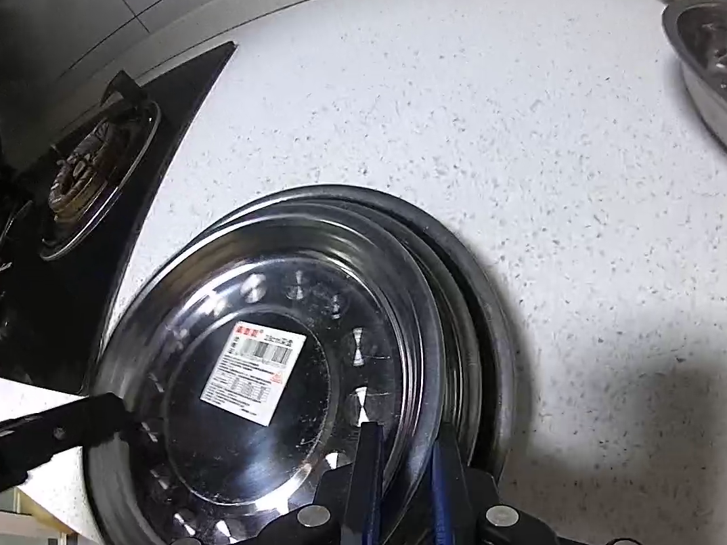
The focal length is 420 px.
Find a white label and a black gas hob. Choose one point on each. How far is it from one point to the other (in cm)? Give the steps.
White label: pixel (260, 376), depth: about 17.4 cm
Black gas hob: pixel (84, 172), depth: about 33.0 cm
Difference across the image: about 32.4 cm
Depth difference = 33.0 - 17.4 = 15.6 cm
Distance = sqrt(difference across the image^2 + depth difference^2) = sqrt(32.4^2 + 15.6^2) = 36.0 cm
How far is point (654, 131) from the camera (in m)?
0.19
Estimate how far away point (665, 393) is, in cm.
14.7
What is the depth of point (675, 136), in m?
0.19
